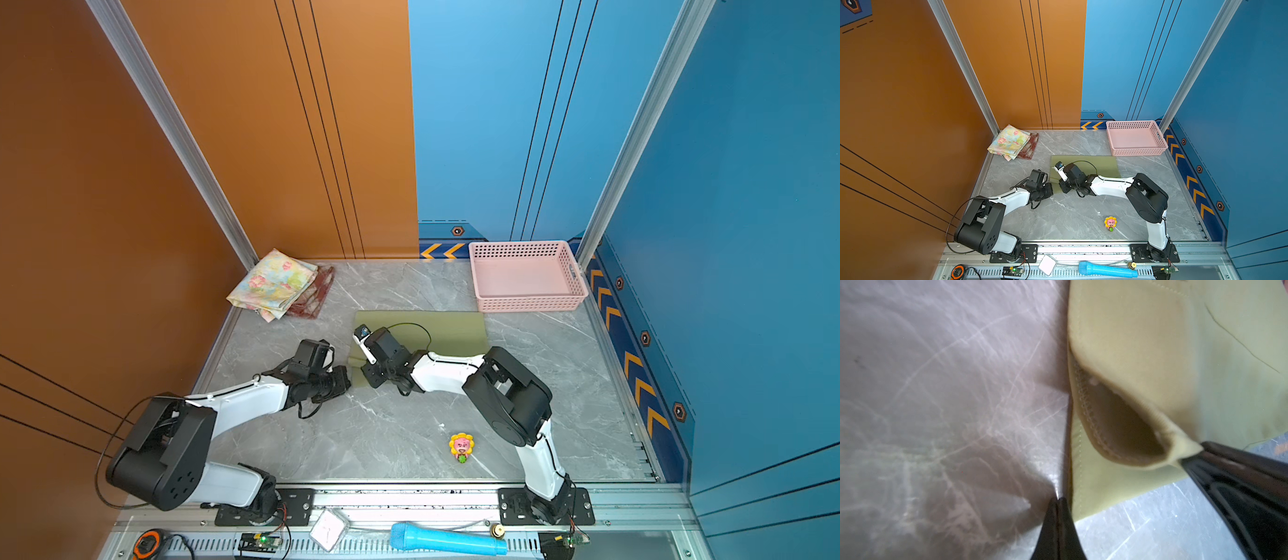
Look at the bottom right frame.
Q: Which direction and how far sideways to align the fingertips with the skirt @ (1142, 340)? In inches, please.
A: Probably 2 inches right.
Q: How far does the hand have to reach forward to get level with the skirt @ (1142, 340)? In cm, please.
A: That'd be 5 centimeters.
